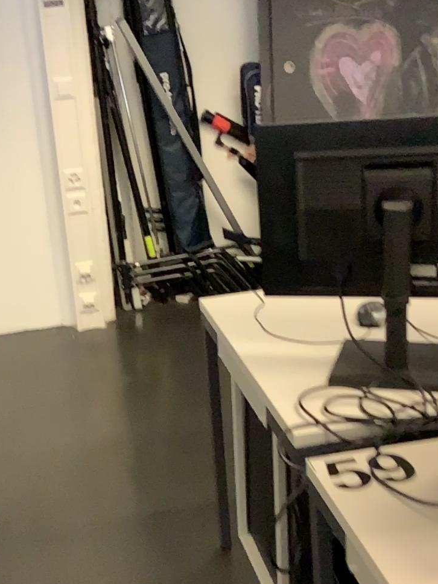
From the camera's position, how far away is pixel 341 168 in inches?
73.6

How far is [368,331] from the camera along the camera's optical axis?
6.94 feet

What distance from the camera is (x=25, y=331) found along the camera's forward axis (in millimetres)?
4390

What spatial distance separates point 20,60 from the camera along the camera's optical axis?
4.03m

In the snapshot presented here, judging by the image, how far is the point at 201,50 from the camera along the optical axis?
454cm

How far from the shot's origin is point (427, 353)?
211cm

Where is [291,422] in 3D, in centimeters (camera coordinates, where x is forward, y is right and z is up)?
(176, 13, -24)

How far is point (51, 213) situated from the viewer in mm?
4282

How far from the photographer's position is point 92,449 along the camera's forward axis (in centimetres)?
326

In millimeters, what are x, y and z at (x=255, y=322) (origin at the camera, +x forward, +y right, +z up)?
(2258, 85, -71)

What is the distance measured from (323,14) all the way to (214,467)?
8.01 ft

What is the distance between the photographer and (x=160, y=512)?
2858mm

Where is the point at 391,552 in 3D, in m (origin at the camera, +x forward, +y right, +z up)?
(1.36, 0.24, -0.36)
